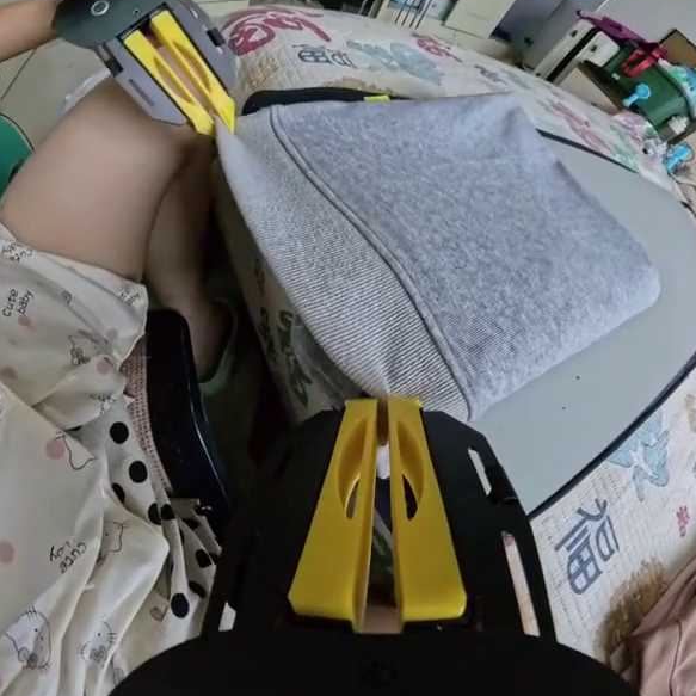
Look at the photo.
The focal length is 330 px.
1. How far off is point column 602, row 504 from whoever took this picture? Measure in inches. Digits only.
10.0
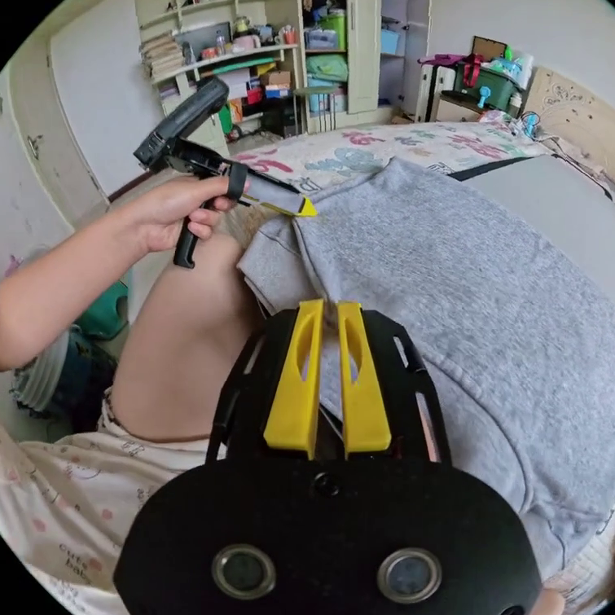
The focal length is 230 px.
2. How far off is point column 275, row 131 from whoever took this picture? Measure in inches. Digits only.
75.6
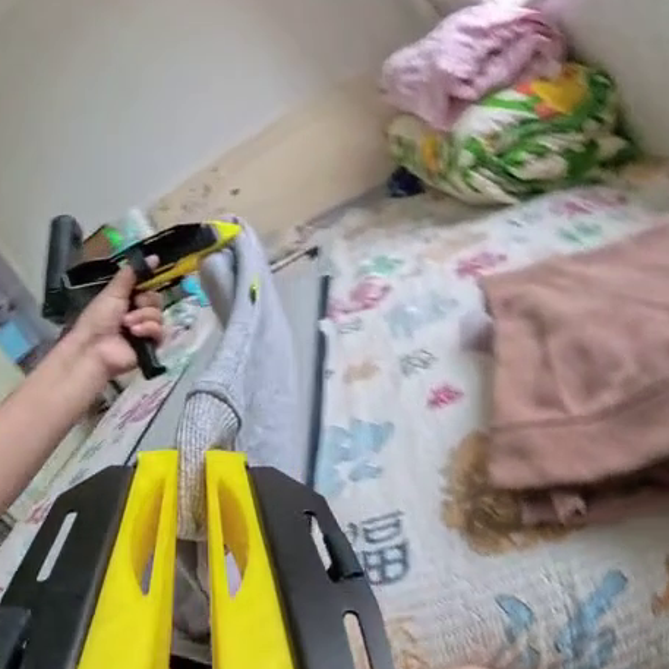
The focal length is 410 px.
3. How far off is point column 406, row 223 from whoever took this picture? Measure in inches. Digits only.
62.3
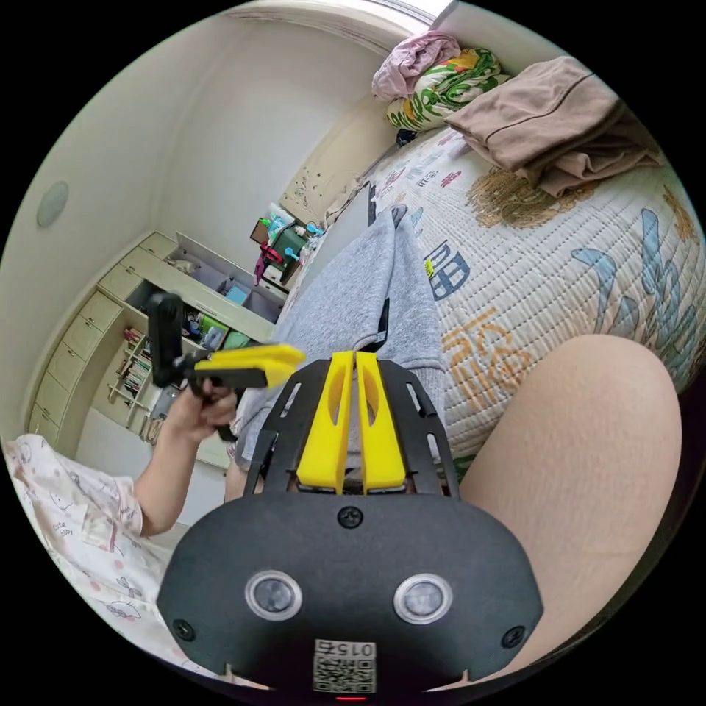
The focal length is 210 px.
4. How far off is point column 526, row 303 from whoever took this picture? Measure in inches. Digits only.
4.3
